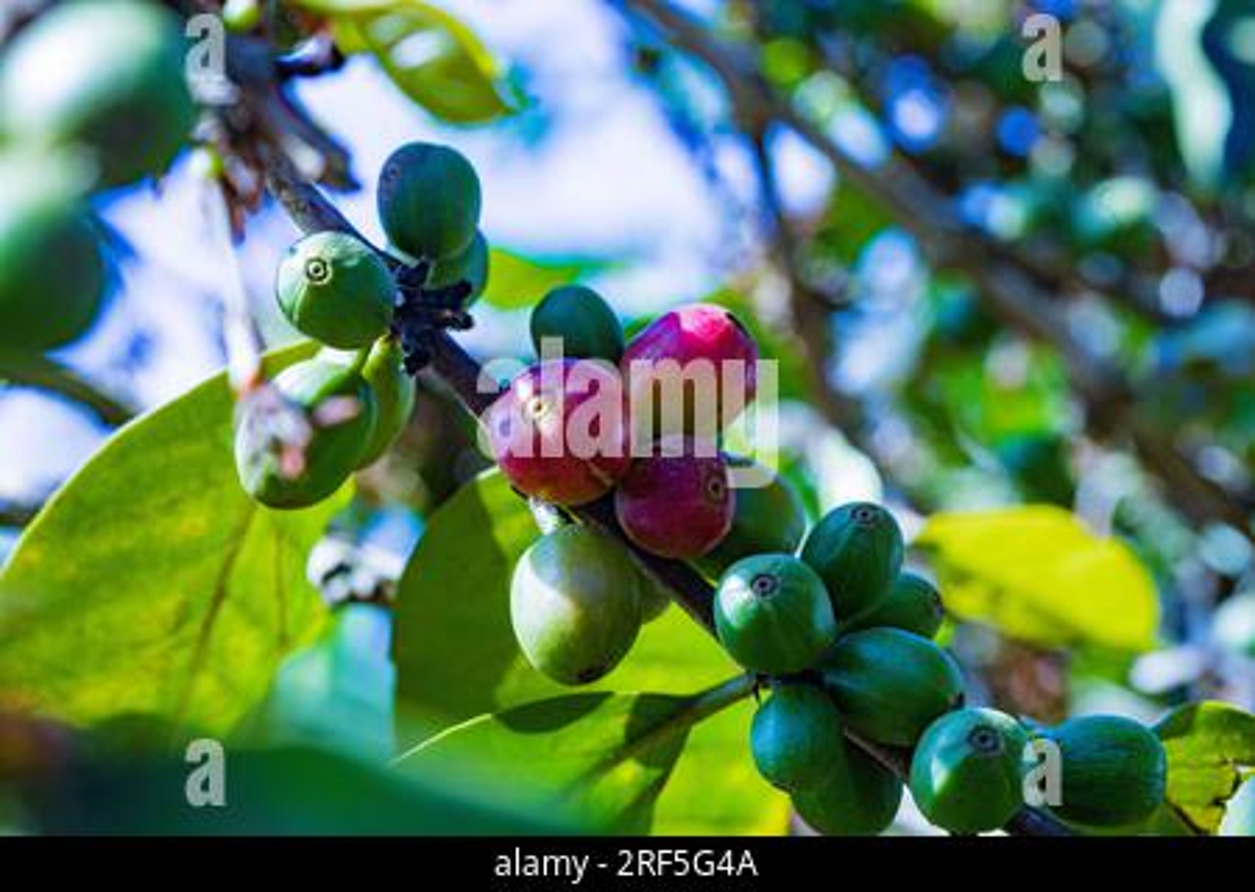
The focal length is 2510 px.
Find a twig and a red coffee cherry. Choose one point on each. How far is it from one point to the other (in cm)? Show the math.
Twig: pixel (598, 511), depth ≈ 24.4 cm
Red coffee cherry: pixel (561, 430), depth ≈ 22.9 cm
Difference in the image plane ≈ 0.8 cm
Depth difference = 24.4 − 22.9 = 1.5 cm
Straight-line distance = √(difference in the image plane² + depth difference²) = √(0.8² + 1.5²) = 1.7 cm
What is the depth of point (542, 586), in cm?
23.6
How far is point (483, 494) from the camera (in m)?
0.288
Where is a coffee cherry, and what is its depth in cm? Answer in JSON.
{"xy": [575, 603], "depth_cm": 23.4}
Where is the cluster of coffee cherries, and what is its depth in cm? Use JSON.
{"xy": [363, 330], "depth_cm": 23.2}
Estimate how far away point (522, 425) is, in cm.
23.2
